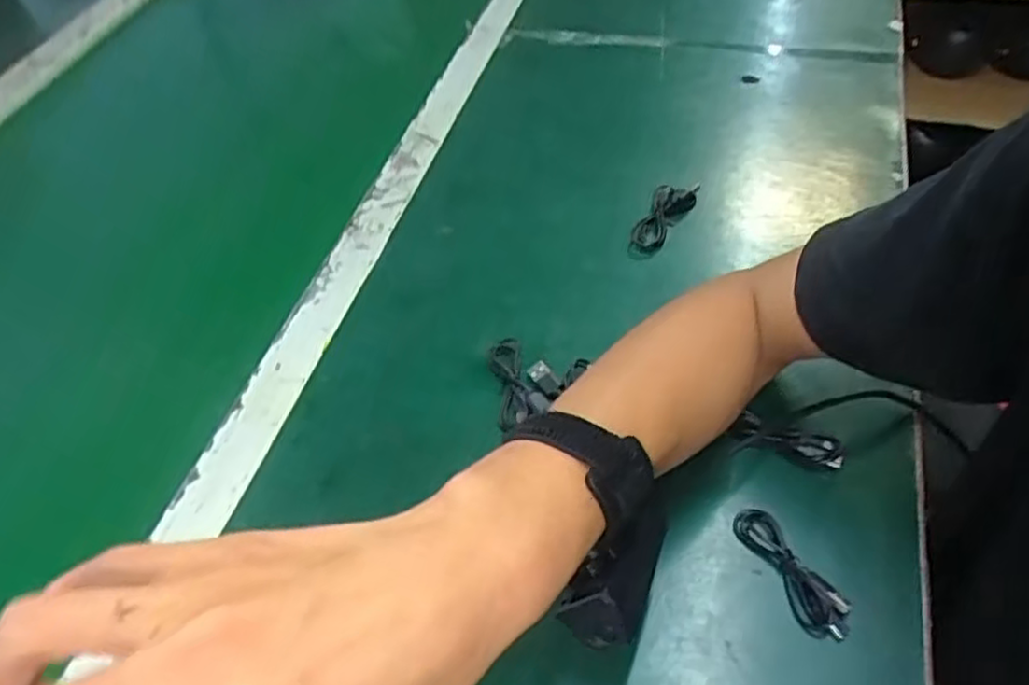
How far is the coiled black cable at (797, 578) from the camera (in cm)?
39.2
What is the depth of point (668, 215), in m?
0.57
